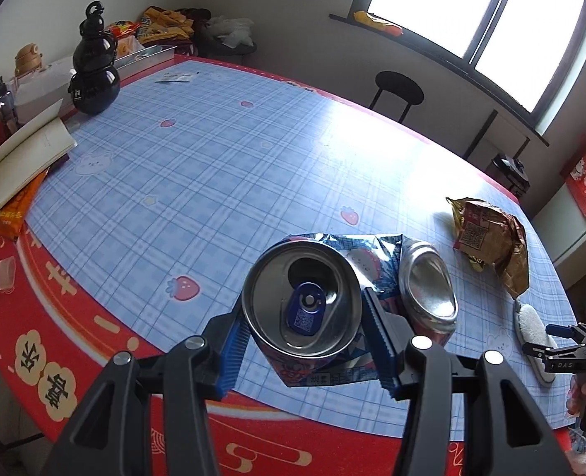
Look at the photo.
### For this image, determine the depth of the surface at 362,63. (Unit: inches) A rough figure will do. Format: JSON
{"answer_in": 41}

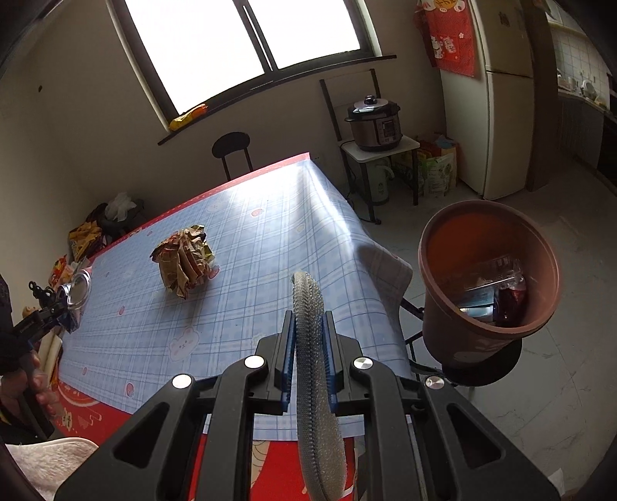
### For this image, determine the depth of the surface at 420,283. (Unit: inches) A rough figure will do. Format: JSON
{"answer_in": 41}

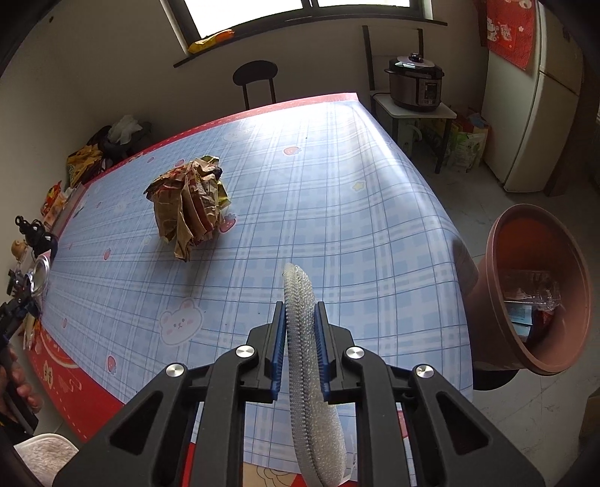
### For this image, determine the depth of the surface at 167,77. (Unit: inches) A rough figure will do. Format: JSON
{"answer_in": 35}

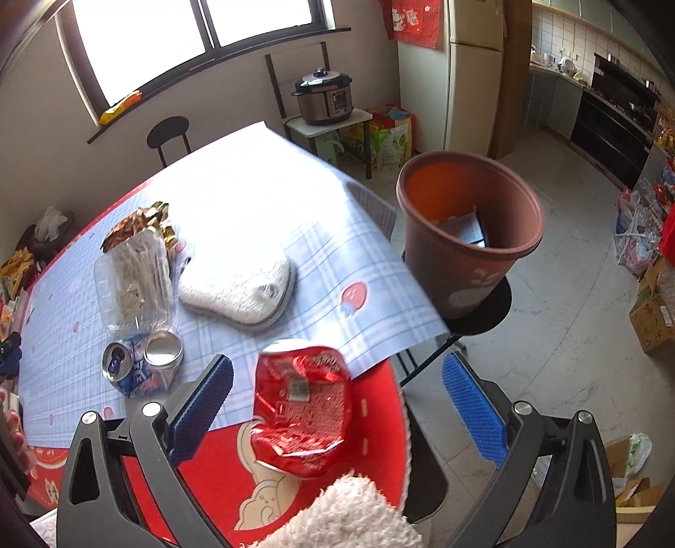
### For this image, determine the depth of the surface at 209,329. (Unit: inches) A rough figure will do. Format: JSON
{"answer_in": 10}

